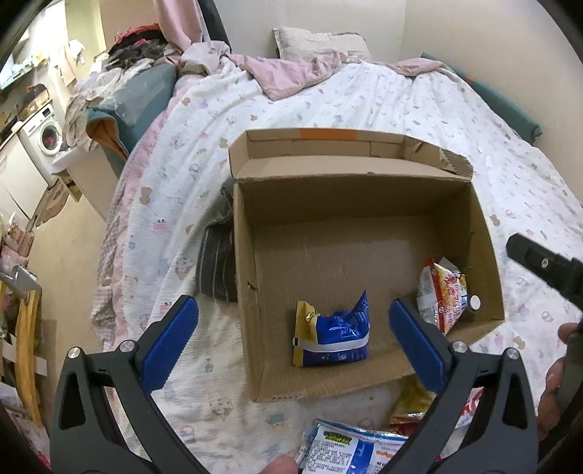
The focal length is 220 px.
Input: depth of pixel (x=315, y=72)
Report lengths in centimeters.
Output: 64.4 cm
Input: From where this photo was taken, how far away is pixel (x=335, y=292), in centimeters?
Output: 25.3 cm
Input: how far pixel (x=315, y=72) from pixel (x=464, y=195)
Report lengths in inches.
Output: 27.0 in
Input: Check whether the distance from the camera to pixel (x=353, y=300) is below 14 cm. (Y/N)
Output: N
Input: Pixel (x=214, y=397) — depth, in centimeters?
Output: 18.7 cm
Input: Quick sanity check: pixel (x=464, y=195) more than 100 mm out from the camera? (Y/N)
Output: Y
